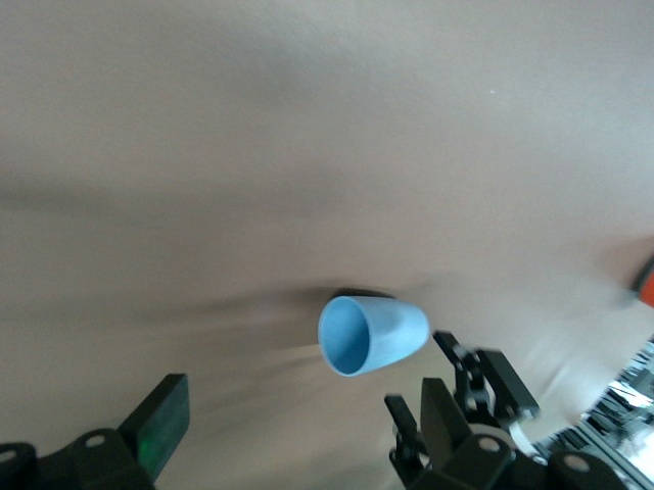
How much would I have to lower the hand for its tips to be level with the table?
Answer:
17.5 cm.
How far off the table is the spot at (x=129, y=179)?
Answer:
0.0 cm.
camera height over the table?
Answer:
26.5 cm.
